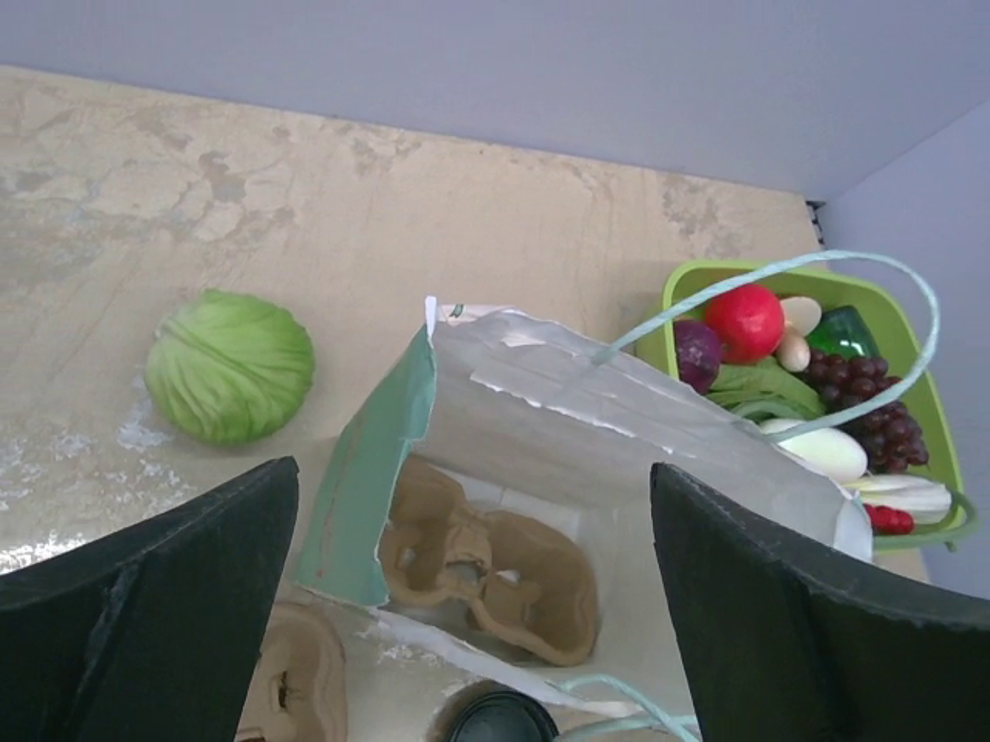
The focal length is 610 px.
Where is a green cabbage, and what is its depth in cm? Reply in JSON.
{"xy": [232, 362], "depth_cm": 35.8}
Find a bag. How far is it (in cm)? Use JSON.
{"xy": [548, 436], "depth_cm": 33.0}
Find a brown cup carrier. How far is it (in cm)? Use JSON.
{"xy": [542, 611], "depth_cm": 44.6}
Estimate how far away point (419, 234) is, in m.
0.538
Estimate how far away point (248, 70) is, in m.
0.478
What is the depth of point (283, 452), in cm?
43.3
